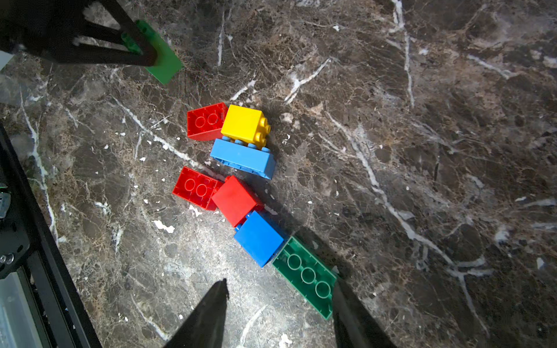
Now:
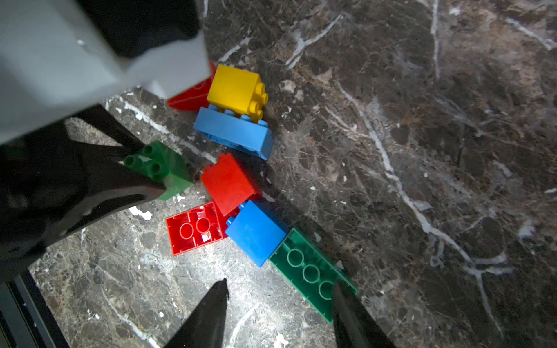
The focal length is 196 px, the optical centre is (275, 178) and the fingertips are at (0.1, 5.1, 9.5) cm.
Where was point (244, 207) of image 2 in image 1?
[249, 216]
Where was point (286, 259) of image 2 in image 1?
[286, 263]
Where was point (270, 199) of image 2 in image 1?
[273, 213]
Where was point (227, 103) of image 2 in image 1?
[237, 134]
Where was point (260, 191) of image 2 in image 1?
[263, 204]
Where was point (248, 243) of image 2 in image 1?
[252, 248]
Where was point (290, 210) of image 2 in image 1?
[291, 222]
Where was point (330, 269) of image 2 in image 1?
[325, 271]
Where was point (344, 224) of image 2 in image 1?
[338, 233]
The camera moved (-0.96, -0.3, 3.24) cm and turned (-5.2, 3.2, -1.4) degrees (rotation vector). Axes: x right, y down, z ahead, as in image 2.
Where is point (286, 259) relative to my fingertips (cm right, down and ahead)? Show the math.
In image 1: (286, 263)
Lens distortion: small, but non-square pixels can throw off triangulation
Depth by eye ≈ 15.7 cm
Right of the camera ≈ 0.9 cm
Down from the camera ≈ 6.1 cm
Offset = (right, down, depth) − fingertips = (0.9, 6.1, 15.7) − (0.1, 5.1, 9.5) = (0.8, 1.0, 6.2) cm
Would the fingertips close on that exact spot? no
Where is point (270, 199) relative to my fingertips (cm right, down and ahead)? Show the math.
In image 1: (273, 213)
Lens distortion: small
With the camera's turn undone = (273, 213) rotated by (5.2, -3.2, 1.4) degrees = (261, 195)
Shift in x = 261 − 270 = -9 px, too small to triangulate
Depth by eye ≈ 18.4 cm
Right of the camera ≈ -0.5 cm
Down from the camera ≈ 1.8 cm
Offset = (right, down, depth) − fingertips = (-0.5, 1.8, 18.4) − (0.1, 5.1, 9.5) = (-0.6, -3.3, 8.9) cm
Would the fingertips close on that exact spot? no
